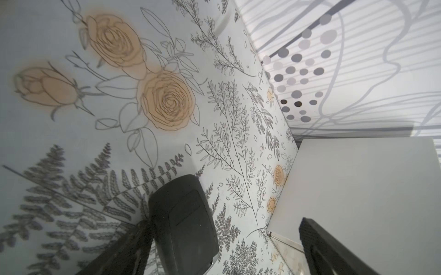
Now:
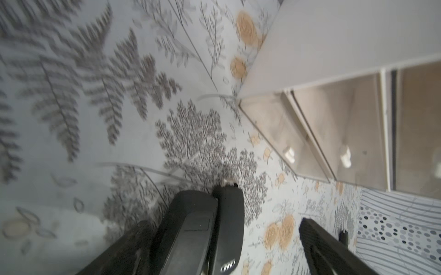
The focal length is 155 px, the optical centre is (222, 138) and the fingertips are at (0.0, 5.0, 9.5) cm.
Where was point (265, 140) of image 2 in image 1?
[280, 255]
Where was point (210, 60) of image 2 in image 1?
[257, 206]
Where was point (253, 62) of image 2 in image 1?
[279, 196]
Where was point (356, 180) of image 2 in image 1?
out of view
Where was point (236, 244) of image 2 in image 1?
out of view
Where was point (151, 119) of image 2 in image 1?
[222, 260]
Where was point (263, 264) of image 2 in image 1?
out of view
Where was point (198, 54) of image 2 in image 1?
[252, 204]
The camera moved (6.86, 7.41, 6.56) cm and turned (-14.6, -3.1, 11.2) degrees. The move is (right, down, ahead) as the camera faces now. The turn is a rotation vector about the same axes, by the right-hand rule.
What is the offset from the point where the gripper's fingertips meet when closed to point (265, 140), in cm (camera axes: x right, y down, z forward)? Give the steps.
Same point in image 1: (280, 255)
Lens distortion: small, but non-square pixels can throw off triangulation
Depth ~ 17.7 cm
Right of the camera = (x - centre x) * depth / focal length = (265 - 222) * 17.7 / 155 = 4.9 cm
Down from the camera = (y - centre y) * depth / focal length = (140 - 138) * 17.7 / 155 = 0.2 cm
From the fingertips = (right, down, depth) - fingertips = (4.9, 0.2, 17.7) - (0.0, 5.0, 9.5) = (4.9, -4.8, 8.2) cm
Between the fingers? no
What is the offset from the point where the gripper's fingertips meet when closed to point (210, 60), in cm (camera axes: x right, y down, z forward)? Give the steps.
Same point in image 1: (257, 206)
Lens distortion: small, but non-square pixels can throw off triangulation
Depth ~ 12.3 cm
Right of the camera ~ -1.0 cm
Down from the camera ~ -5.8 cm
From the fingertips = (right, down, depth) - fingertips = (-1.0, -5.8, 12.3) - (0.0, 5.0, 9.5) = (-1.0, -10.8, 2.8) cm
Between the fingers? no
